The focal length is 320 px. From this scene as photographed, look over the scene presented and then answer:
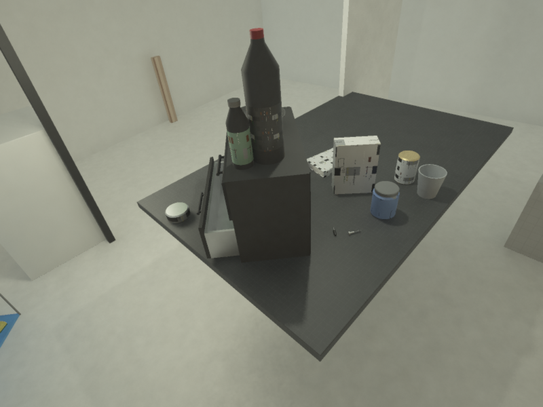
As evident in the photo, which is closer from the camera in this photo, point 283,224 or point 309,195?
point 309,195

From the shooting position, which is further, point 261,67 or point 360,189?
point 360,189

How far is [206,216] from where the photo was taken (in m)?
0.984

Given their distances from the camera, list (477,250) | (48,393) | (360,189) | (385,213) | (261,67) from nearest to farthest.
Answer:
(261,67), (385,213), (360,189), (48,393), (477,250)

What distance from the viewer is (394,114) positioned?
1.712 meters

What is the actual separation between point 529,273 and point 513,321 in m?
0.383

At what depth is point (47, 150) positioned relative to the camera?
1.848m

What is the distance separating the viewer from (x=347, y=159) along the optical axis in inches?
43.96

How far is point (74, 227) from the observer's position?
84.11 inches

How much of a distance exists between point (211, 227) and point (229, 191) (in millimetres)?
229

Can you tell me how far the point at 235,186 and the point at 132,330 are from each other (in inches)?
53.74

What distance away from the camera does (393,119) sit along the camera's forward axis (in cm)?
166.9

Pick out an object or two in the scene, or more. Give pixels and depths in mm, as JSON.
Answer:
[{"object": "can", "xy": [178, 212], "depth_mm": 1144}, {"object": "cup", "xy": [430, 184], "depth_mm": 1102}, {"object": "bottle", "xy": [239, 136], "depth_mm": 776}, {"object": "box", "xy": [355, 164], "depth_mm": 1128}]

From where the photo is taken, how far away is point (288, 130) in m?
0.993

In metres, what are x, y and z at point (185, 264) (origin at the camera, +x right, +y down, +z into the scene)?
(-0.557, 0.398, 2.087)

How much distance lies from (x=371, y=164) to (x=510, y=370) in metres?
1.183

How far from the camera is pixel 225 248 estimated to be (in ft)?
3.181

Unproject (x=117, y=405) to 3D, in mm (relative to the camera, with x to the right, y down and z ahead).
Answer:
(-696, 914, 1457)
